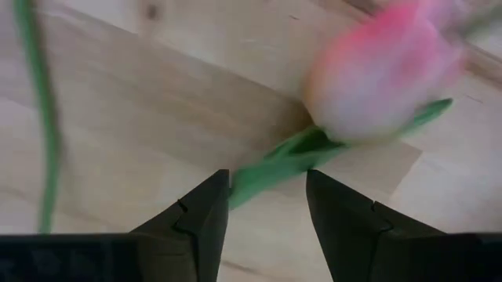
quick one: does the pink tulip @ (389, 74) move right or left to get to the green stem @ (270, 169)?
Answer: left
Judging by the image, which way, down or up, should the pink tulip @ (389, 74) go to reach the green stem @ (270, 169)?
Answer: down
